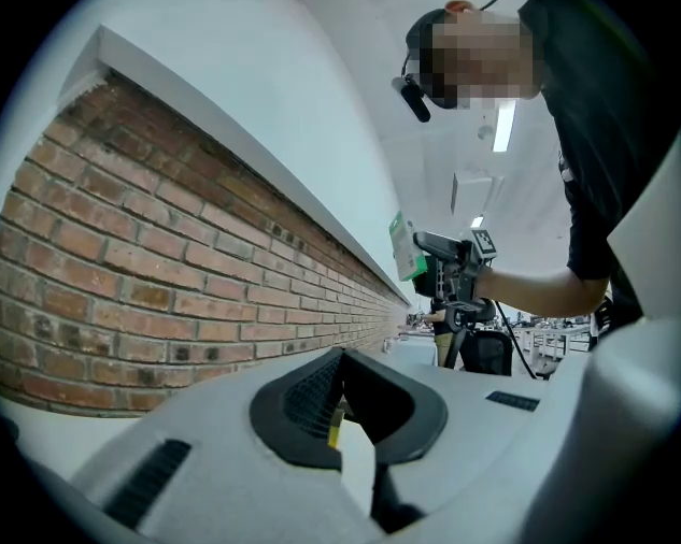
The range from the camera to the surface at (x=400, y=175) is 222.8 centimeters.
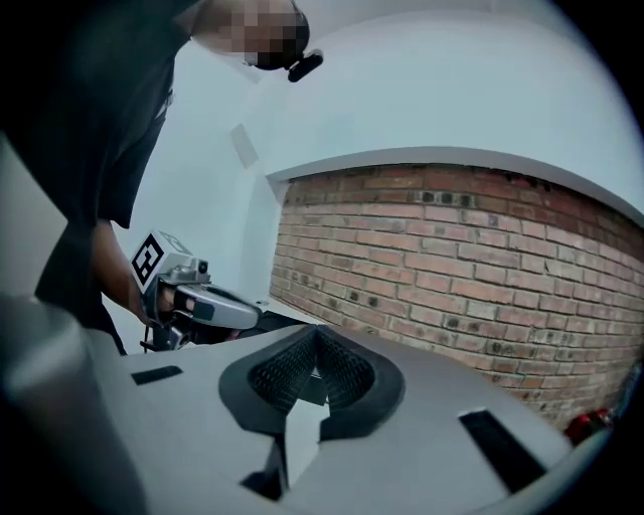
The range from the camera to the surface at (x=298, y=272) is 76.2 centimeters.
